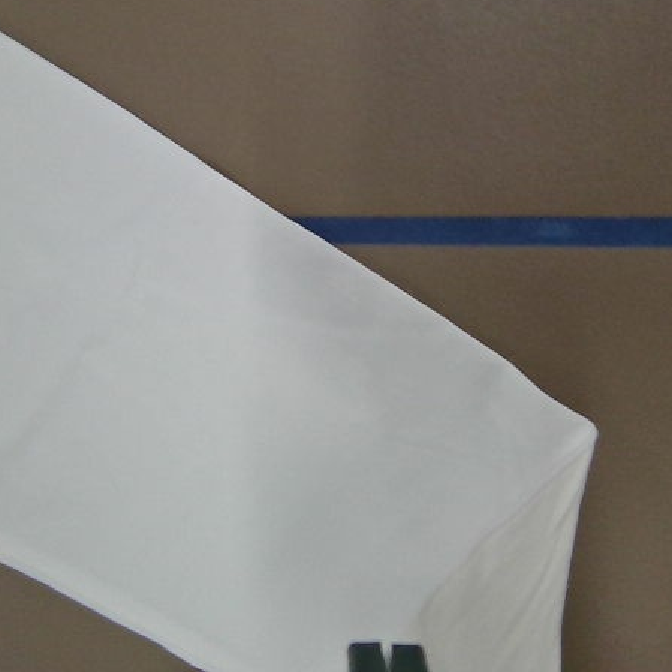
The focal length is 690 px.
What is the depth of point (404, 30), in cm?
23.8
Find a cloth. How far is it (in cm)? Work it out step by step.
Pixel: (123, 380)
Edge pixels: (36, 577), (266, 207)
Apparent size = sqrt((266 - 36)^2 + (577 - 207)^2) = 436 px
True size ≈ 17.7 cm
Depth = focal length * true size / apparent size = 690 * 17.7 / 436 = 28.0 cm
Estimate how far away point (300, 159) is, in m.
0.249
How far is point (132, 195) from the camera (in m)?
0.264
